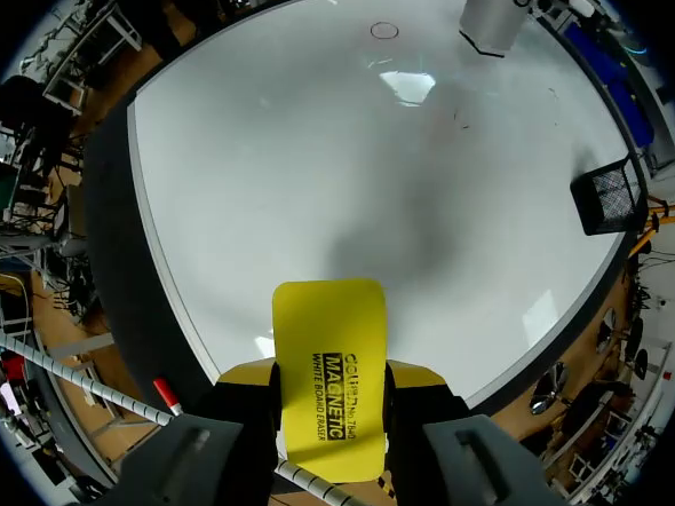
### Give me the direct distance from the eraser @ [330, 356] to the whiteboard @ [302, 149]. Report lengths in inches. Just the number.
6.9

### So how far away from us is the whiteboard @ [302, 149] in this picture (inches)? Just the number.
7.9

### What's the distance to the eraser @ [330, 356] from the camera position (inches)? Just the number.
3.6

